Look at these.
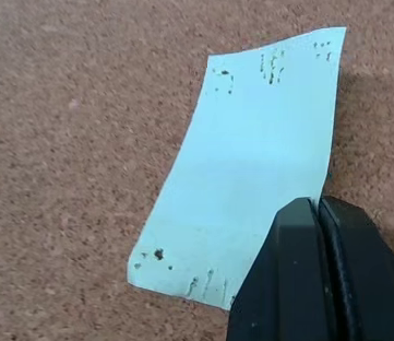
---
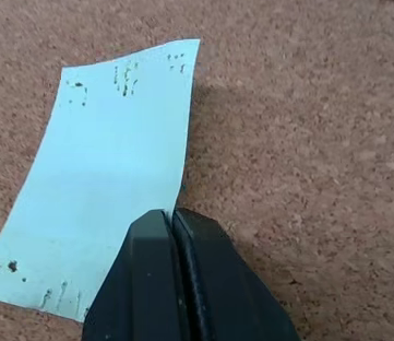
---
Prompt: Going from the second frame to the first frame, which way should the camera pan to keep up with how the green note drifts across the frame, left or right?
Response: right

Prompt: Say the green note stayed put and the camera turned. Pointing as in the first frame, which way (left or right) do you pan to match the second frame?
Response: right

